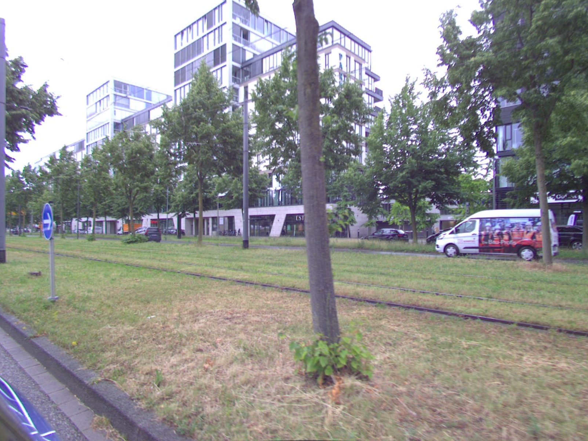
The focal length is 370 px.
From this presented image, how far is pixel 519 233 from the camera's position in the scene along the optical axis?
51.9ft

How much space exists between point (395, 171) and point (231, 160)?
1131 centimetres

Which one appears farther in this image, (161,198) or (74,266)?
(161,198)

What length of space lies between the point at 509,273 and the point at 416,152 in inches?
555

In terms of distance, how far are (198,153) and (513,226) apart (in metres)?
17.7

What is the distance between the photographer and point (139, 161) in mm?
33029

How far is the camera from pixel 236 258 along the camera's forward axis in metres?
15.9

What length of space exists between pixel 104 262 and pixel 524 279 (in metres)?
14.6

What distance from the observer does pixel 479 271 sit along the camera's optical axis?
10.5m

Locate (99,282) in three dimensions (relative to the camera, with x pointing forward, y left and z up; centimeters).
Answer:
(909, 469, -146)

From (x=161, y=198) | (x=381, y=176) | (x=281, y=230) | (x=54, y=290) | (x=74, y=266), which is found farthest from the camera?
(x=281, y=230)

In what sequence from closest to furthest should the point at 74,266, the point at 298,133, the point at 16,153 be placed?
the point at 298,133 → the point at 74,266 → the point at 16,153

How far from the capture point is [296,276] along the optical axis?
9585mm

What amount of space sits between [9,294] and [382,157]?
22.7 m

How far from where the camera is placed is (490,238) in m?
16.6

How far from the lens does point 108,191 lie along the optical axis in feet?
128

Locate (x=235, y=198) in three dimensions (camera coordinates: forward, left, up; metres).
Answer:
(36.84, 5.82, 2.12)

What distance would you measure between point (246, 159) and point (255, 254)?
1062cm

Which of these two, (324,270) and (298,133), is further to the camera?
(324,270)

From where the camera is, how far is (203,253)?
19.9m

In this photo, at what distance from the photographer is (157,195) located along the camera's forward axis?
50511 millimetres

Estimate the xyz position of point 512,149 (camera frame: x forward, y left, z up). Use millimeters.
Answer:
(21231, -12948, 4075)
